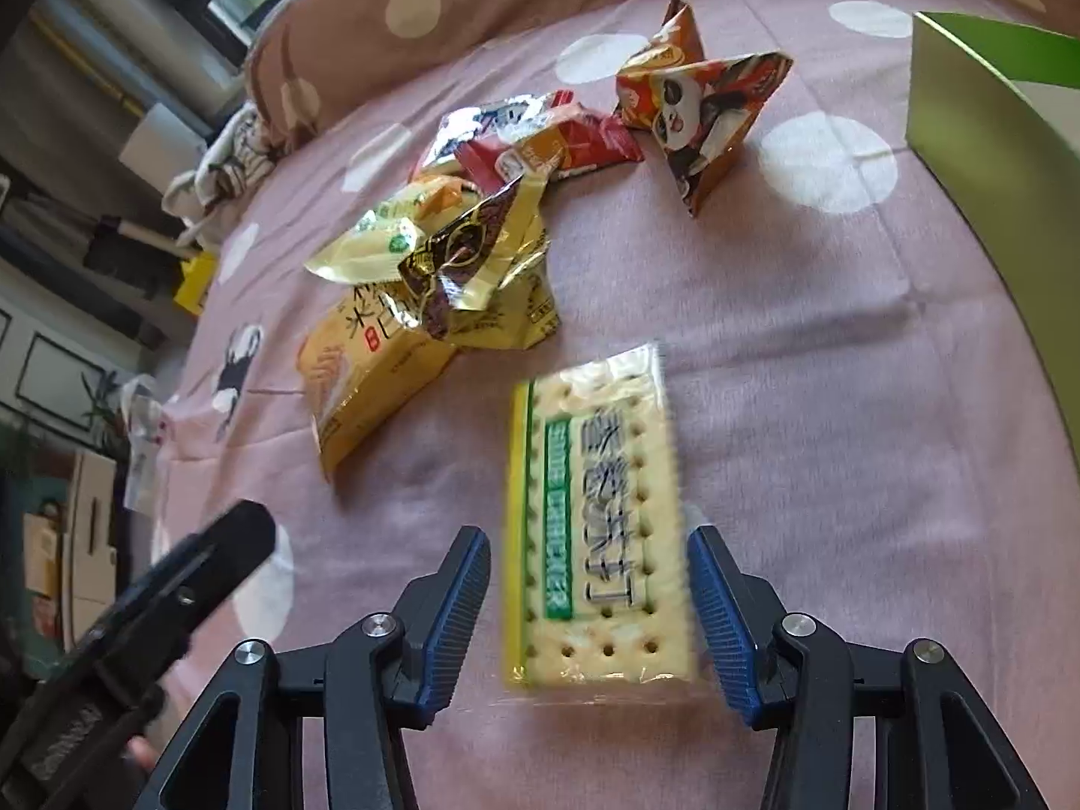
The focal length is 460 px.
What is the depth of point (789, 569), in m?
0.122
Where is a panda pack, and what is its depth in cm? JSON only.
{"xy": [699, 98], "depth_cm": 14.2}
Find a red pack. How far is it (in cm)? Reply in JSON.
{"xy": [564, 146], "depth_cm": 19.8}
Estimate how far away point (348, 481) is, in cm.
19.8
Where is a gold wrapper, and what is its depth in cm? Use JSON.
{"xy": [459, 248], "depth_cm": 15.8}
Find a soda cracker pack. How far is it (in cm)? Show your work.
Position in the image: (594, 527)
Edges: (504, 522), (682, 512)
Apparent size = √((682 - 504)² + (522 - 512)²) = 178 px
Physical size ≈ 5.2 cm
Distance from the camera = focal length · physical size / apparent size = 460 · 5.2 / 178 = 13.4 cm
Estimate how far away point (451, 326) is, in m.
0.154
